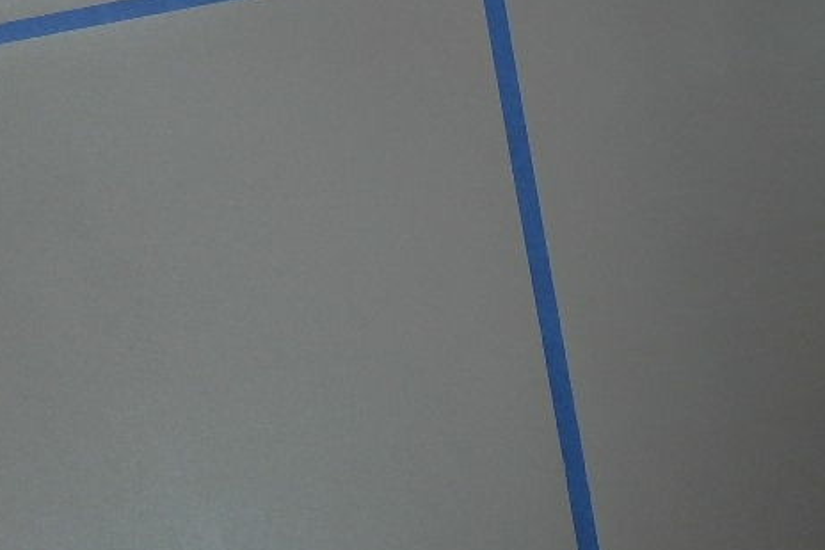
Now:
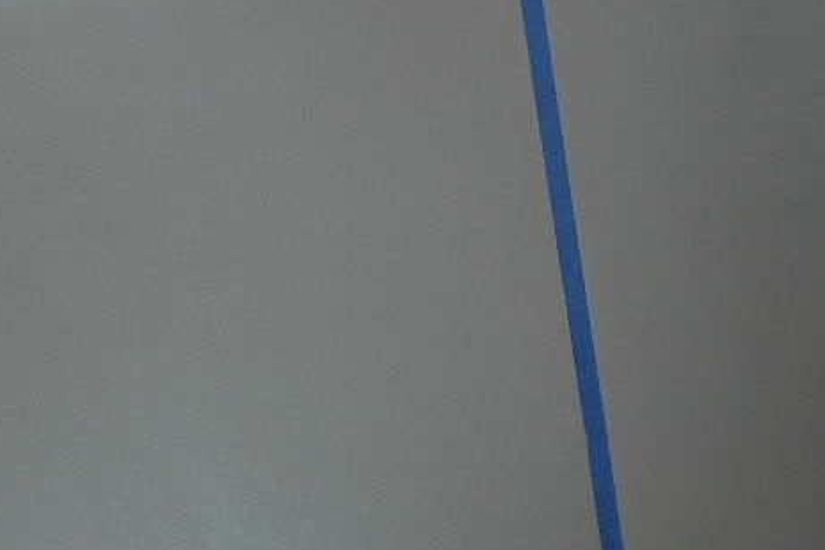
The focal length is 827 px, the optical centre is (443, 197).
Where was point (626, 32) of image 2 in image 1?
[593, 74]
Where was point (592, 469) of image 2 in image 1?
[571, 496]
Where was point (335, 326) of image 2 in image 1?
[319, 362]
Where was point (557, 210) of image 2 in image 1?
[531, 246]
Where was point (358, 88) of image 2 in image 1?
[337, 132]
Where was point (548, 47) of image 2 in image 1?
[518, 89]
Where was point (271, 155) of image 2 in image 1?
[255, 198]
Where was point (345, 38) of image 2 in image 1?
[325, 85]
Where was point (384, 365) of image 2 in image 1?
[368, 399]
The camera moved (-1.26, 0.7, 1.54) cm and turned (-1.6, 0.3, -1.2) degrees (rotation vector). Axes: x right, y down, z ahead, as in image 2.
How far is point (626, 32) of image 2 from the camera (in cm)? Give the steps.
Match in image 1: (593, 74)
Lens distortion: small
With the camera's turn undone = (593, 74) rotated by (1.6, -0.3, 1.2) degrees = (592, 54)
Parallax in x = 592 - 626 = -34 px
Pixels from centre = 592 - 443 = 149 px
Depth = (focal length × move right - pixels from centre × move ahead) / parallax = (827 × (-1.26) - 149 × 1.54) / (-34) = (-1042.02 - 229.46) / (-34) = -1271.48 / (-34) = 37.4 cm
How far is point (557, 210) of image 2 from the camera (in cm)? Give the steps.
Match in image 1: (531, 246)
Lens distortion: small
With the camera's turn undone = (531, 246) rotated by (1.6, -0.3, 1.2) degrees = (526, 225)
Parallax in x = 526 - 557 = -31 px
Pixels from centre = 526 - 443 = 83 px
Depth = (focal length × move right - pixels from centre × move ahead) / parallax = (827 × (-1.26) - 83 × 1.54) / (-31) = (-1042.02 - 127.82) / (-31) = -1169.84 / (-31) = 37.7 cm
